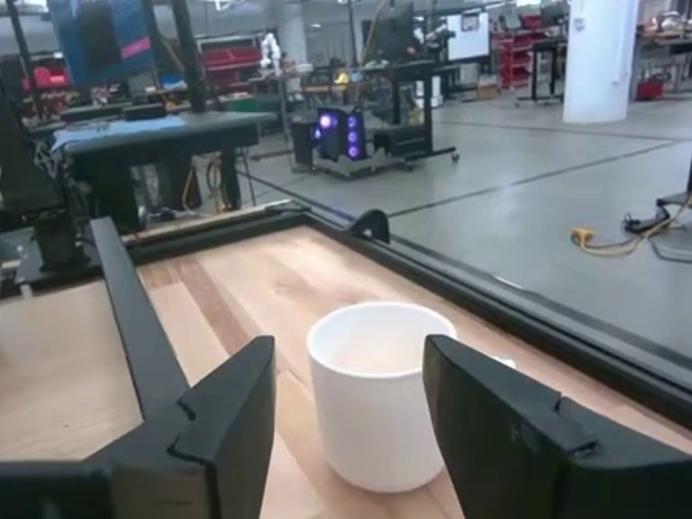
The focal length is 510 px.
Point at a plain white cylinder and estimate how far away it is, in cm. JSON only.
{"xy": [367, 338], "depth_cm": 33.3}
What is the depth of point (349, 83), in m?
4.85
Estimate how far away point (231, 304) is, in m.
0.57
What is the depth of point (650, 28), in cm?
520.8
